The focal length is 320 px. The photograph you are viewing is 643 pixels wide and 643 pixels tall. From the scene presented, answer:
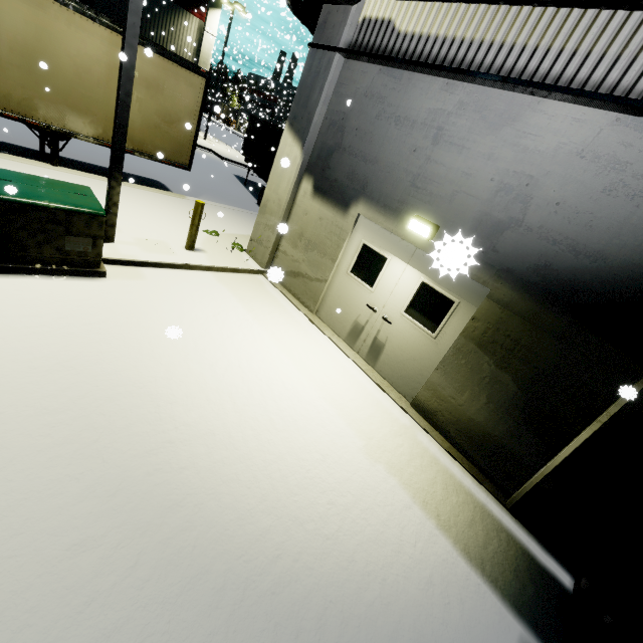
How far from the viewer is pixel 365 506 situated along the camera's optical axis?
381cm

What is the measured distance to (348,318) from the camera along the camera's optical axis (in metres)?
6.98

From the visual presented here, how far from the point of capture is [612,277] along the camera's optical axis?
13.0 feet

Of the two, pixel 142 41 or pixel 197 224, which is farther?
pixel 142 41

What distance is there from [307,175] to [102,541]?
7258 millimetres

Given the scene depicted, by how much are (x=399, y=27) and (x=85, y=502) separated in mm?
8152

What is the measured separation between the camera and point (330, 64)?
6.58 meters

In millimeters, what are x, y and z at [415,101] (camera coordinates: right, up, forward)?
(1633, 3817, 5590)

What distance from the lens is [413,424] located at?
5594 millimetres

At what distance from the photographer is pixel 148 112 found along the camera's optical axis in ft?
29.8

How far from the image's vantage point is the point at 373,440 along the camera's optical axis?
4.84 metres

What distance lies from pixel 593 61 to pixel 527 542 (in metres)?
6.26

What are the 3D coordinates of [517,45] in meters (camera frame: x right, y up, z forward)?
(2.76, 3.87, 4.52)

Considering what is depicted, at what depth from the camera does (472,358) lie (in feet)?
16.9

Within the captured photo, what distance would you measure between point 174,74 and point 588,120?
9.93 m

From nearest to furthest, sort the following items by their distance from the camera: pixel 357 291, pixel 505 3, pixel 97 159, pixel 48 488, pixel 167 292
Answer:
pixel 48 488 → pixel 505 3 → pixel 167 292 → pixel 357 291 → pixel 97 159

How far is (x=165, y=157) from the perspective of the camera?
9.98 meters

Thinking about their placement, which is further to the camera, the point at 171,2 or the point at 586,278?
the point at 171,2

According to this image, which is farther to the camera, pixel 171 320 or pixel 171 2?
pixel 171 2

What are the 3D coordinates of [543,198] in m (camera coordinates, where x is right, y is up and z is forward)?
(3.04, 1.69, 4.41)

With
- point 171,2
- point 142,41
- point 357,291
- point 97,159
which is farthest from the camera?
point 171,2

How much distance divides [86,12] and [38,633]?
11063 mm

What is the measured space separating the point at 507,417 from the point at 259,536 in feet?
12.7
